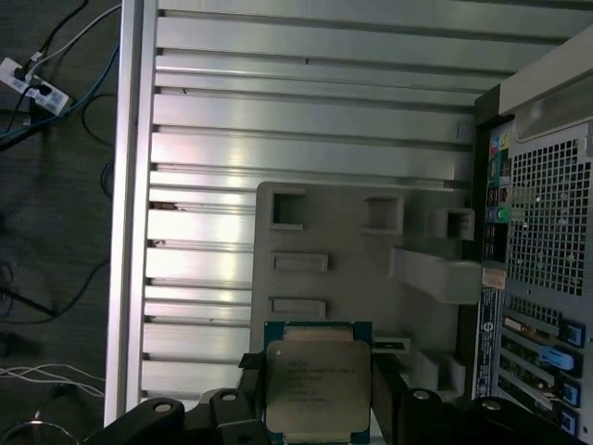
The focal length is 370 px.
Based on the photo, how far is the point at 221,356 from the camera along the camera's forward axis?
382mm

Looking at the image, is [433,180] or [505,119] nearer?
[505,119]

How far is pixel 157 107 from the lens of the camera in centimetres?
37.2

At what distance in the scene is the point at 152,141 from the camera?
0.377 metres

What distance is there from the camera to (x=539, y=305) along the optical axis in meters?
0.285

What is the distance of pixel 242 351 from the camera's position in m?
0.380

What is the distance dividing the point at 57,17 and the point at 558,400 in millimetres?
1524

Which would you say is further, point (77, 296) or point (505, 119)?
point (77, 296)

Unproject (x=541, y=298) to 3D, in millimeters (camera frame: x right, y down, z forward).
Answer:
(192, 56, 283)

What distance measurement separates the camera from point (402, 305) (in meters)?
0.379

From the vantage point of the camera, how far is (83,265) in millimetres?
1169

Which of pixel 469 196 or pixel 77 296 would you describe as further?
pixel 77 296

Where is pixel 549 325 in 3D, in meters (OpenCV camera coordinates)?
(0.191, 0.075, 0.274)

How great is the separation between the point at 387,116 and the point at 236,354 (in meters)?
0.294

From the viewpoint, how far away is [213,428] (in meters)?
0.096

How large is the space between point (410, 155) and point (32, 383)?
138.9cm

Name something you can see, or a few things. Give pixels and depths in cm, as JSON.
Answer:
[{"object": "grey fixture tray", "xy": [357, 255], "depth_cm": 37.6}, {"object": "cpu", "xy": [317, 382], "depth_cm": 14.3}]

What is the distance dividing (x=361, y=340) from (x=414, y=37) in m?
0.351
